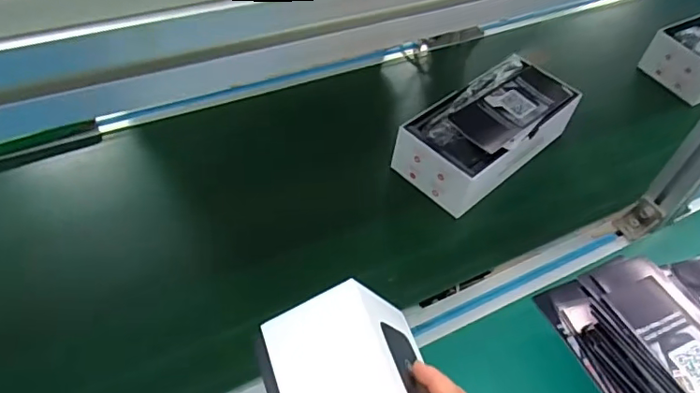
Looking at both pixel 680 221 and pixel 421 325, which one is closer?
pixel 421 325

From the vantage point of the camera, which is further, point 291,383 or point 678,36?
point 678,36

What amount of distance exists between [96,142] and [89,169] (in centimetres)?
4.6

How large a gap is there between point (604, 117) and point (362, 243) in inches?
20.42

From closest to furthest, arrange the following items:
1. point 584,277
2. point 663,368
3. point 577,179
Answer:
point 663,368 → point 584,277 → point 577,179

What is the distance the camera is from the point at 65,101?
0.707 meters

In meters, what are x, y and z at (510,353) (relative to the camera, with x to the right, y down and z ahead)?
(0.171, 0.167, 0.579)

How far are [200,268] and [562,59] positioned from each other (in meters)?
0.728

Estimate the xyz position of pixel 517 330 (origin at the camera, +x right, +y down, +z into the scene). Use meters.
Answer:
(0.182, 0.146, 0.592)

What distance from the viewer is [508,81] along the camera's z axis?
0.750 metres

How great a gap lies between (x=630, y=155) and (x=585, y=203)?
0.451 ft

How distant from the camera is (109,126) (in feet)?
2.424

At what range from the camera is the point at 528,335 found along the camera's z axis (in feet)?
1.939

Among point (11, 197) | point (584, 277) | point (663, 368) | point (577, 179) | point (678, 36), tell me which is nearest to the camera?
point (663, 368)

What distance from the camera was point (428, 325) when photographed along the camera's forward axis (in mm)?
581

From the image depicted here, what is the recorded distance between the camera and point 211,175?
0.692m

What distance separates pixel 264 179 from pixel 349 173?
0.372 ft

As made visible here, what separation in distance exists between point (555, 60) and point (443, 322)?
23.16 inches

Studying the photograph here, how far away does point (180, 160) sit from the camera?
2.318ft

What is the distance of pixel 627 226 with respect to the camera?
2.290 feet

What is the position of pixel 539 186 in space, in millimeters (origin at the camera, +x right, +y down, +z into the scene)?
(269, -14, 771)

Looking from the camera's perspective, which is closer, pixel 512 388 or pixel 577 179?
pixel 512 388

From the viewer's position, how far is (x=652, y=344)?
492mm
